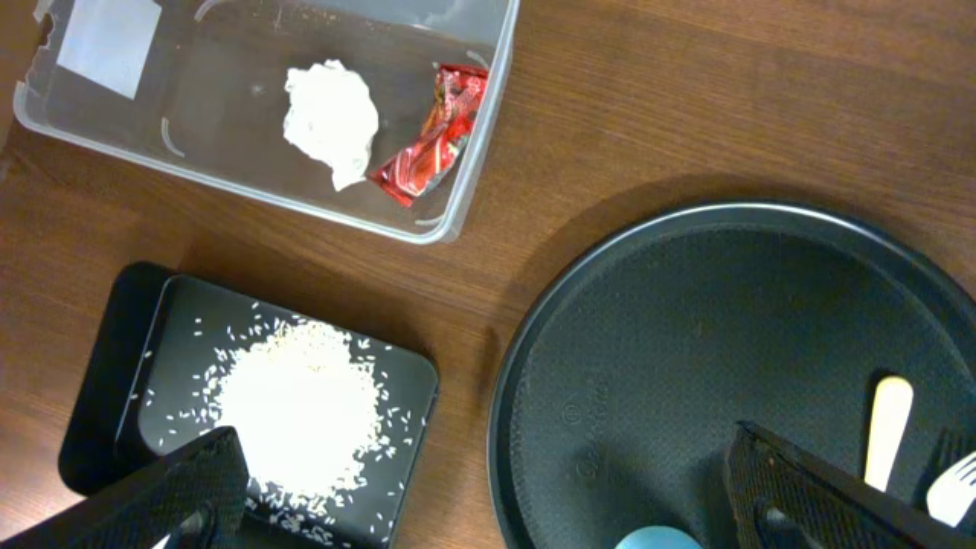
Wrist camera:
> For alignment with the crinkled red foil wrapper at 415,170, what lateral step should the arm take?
left by 5.5cm
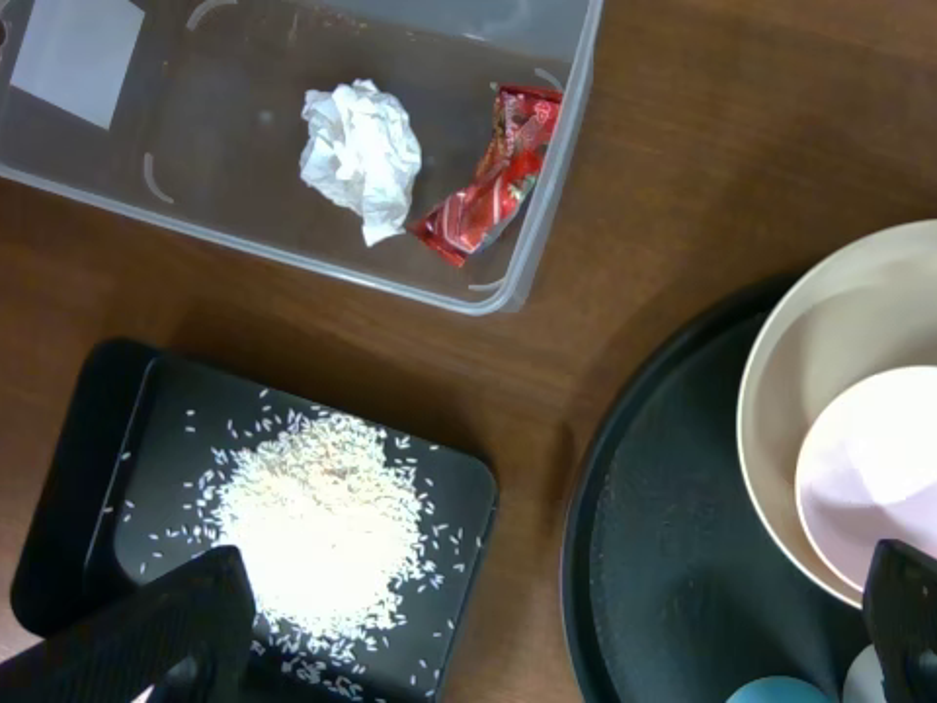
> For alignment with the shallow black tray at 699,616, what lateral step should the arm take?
right by 7.9cm
